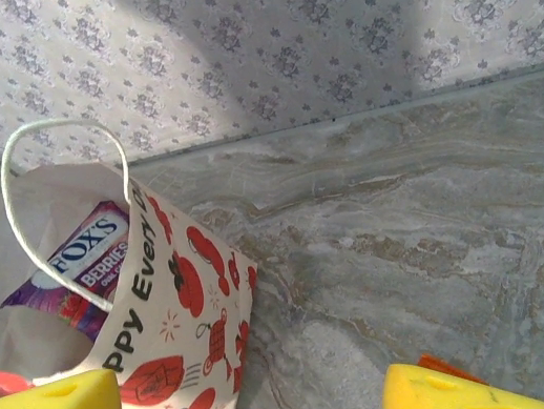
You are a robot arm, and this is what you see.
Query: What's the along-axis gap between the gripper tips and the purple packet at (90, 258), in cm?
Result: About 23.3 cm along the axis.
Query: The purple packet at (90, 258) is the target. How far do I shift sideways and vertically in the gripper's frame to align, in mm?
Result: Go 131 mm left and 95 mm down.
